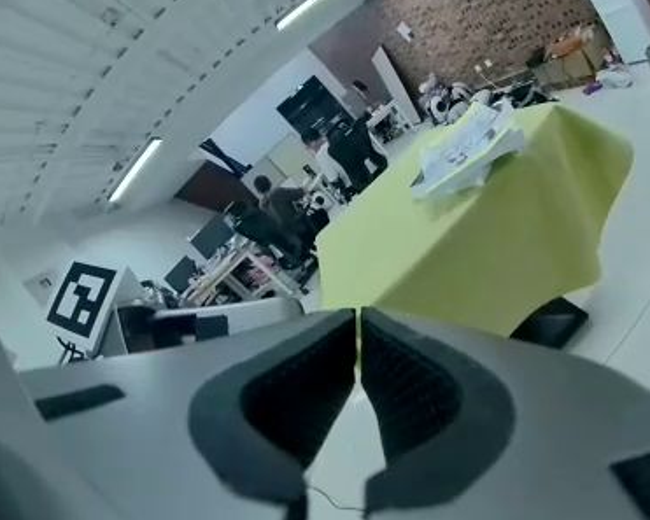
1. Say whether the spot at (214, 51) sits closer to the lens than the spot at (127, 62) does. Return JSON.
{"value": false}
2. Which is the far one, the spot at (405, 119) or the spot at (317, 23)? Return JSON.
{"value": "spot at (405, 119)"}
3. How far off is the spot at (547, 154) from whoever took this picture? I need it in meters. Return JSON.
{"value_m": 0.36}
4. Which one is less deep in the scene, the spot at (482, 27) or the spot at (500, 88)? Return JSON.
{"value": "spot at (482, 27)"}
